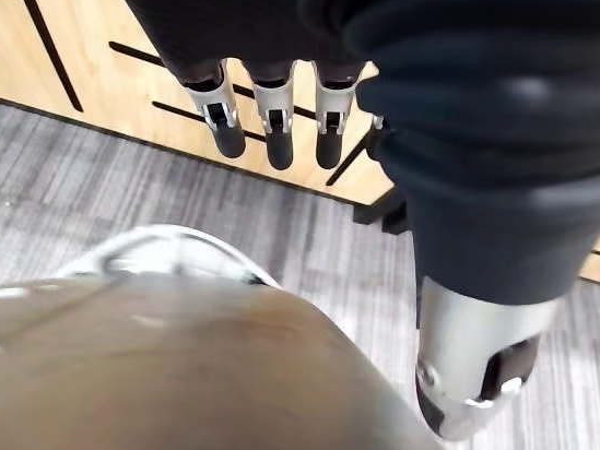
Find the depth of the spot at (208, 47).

9.7 cm

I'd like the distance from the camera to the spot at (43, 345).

11.7 cm

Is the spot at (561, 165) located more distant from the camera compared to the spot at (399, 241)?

No

